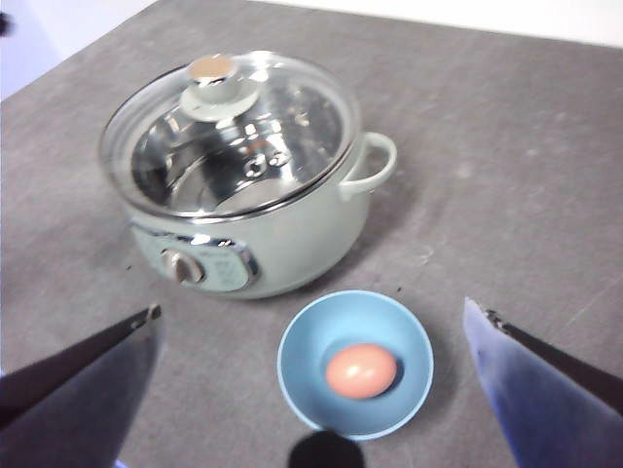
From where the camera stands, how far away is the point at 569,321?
397 millimetres

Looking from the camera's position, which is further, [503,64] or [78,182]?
[503,64]

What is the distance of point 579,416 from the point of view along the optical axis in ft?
0.28

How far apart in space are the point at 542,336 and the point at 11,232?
619mm

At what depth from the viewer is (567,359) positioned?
0.10 metres

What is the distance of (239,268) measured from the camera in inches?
14.63

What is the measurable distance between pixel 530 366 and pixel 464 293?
1.120ft

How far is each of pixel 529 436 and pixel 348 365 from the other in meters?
0.26

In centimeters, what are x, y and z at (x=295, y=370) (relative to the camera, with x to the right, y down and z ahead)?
(-2.0, 11.3, 36.0)

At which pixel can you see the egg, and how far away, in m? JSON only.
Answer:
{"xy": [361, 371], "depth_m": 0.354}

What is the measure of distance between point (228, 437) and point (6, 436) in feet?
1.08

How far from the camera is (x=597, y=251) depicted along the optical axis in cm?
43.9

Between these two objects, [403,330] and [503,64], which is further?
[503,64]

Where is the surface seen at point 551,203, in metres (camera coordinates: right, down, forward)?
(0.255, -0.032, 0.484)

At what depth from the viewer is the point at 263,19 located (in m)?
0.86

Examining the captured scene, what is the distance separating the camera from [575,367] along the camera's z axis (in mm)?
95

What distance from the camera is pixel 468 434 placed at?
34.9cm

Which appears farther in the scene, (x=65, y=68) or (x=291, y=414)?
(x=65, y=68)
